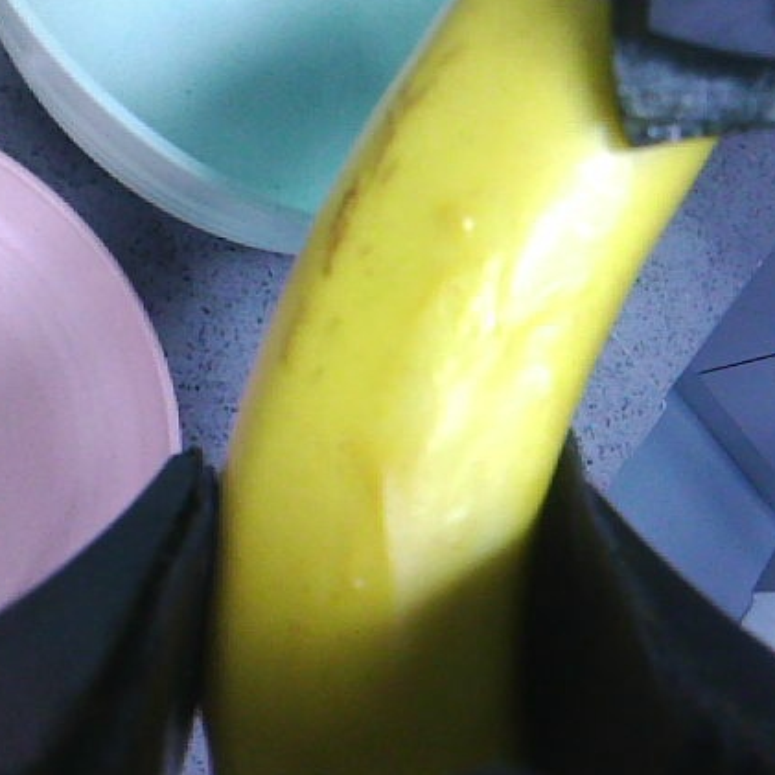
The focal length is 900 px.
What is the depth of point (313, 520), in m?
0.100
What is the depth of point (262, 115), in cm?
30.8
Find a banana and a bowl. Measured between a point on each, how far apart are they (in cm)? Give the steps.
Banana: at (492, 218), depth ≈ 9.9 cm
Bowl: at (214, 61), depth ≈ 30.5 cm
Difference across the image ≈ 10.5 cm
Depth difference = 30.5 - 9.9 = 20.6 cm
Straight-line distance = sqrt(difference across the image^2 + depth difference^2) = sqrt(10.5^2 + 20.6^2) = 23.1 cm
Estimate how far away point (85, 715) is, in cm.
6.8
